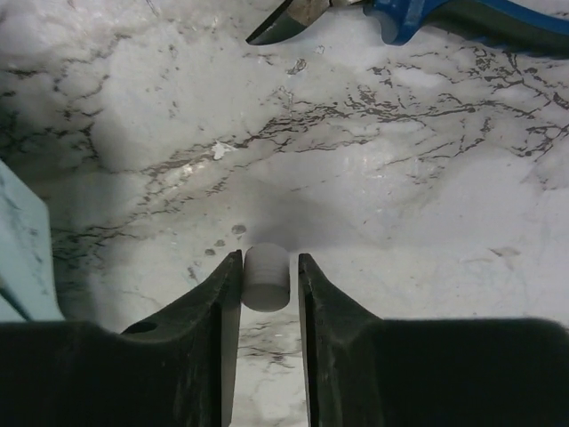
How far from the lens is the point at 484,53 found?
12.2cm

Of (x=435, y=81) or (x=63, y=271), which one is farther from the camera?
(x=63, y=271)

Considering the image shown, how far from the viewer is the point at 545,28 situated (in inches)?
4.00

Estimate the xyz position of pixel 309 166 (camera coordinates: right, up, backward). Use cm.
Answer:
(0.9, 2.0, -14.4)

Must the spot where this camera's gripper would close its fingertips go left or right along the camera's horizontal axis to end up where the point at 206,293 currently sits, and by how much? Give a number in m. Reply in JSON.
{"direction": "left", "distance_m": 0.017}

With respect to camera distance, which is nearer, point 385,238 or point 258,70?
point 258,70

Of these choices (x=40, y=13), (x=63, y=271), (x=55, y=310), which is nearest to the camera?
(x=40, y=13)

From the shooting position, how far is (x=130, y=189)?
0.150 metres

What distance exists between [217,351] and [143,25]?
111 mm

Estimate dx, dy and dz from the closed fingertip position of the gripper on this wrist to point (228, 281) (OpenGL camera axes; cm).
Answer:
(-1.3, -0.1, 3.8)

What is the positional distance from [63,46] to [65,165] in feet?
0.155

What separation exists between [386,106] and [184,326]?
0.105 metres

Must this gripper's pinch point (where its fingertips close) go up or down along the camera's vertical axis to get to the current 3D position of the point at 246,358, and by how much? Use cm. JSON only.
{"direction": "down", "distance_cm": 6.3}

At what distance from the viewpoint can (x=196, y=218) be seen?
0.514ft

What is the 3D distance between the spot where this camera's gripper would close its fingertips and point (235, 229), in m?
0.024

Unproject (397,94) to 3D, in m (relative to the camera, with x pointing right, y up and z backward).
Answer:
(0.041, 0.045, -0.129)

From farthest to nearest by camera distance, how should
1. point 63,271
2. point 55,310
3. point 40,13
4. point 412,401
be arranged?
point 63,271, point 55,310, point 40,13, point 412,401

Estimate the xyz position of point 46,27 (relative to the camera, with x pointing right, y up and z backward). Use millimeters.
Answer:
(-85, 66, -121)

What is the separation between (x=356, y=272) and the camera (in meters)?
0.169

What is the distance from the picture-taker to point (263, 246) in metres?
0.143

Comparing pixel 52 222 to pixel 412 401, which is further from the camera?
pixel 52 222

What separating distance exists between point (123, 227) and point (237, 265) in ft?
0.210

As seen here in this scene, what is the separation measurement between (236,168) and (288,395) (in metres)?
0.150

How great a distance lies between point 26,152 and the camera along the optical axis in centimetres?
14.3

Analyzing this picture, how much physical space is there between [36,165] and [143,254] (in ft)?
0.192

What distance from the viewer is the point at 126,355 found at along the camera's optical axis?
4.4 cm

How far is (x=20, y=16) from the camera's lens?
12.0 centimetres
